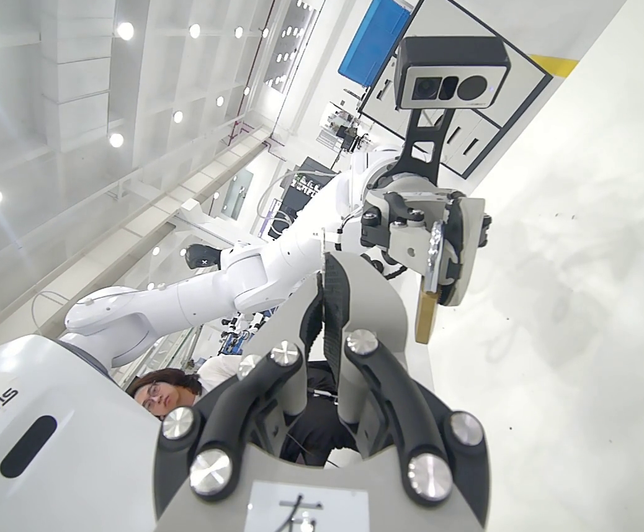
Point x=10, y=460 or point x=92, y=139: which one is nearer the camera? point x=10, y=460
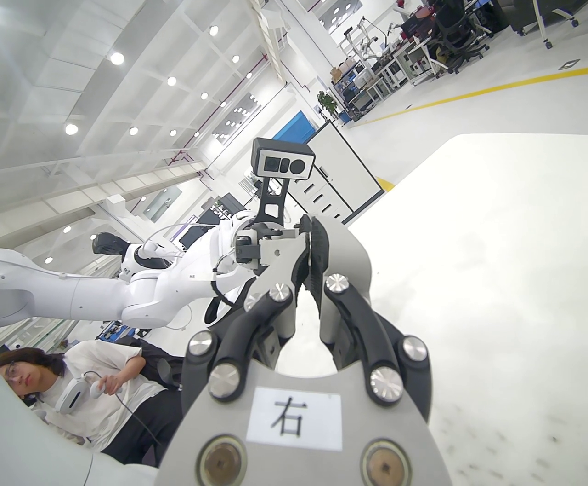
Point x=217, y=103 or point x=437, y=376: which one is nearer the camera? point x=437, y=376
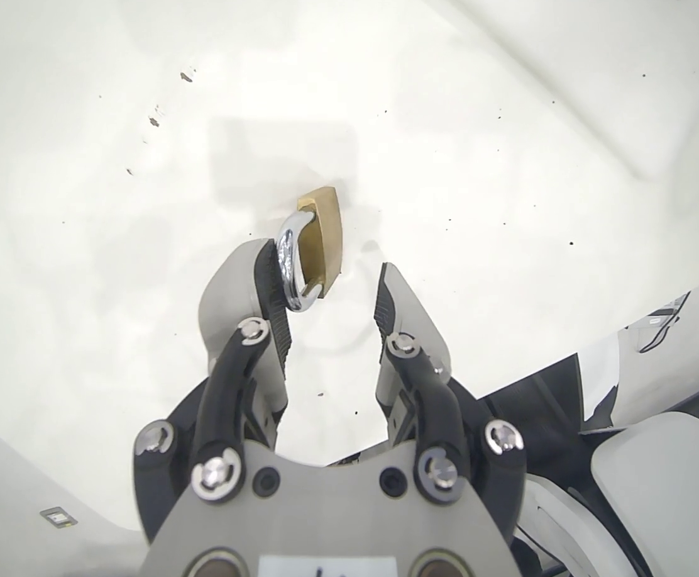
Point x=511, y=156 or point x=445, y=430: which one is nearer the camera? point x=445, y=430
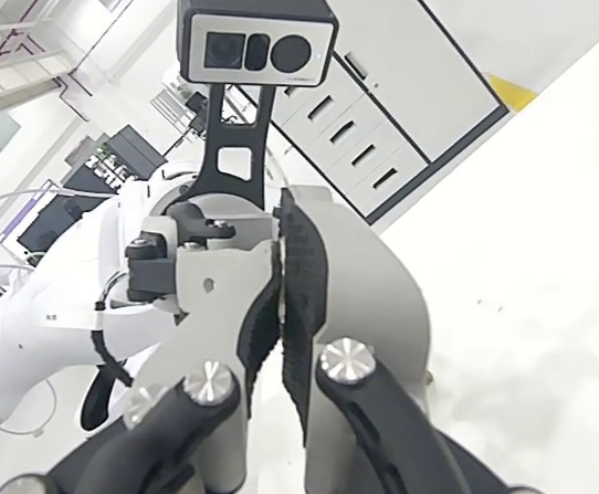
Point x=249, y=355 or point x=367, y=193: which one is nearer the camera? point x=249, y=355
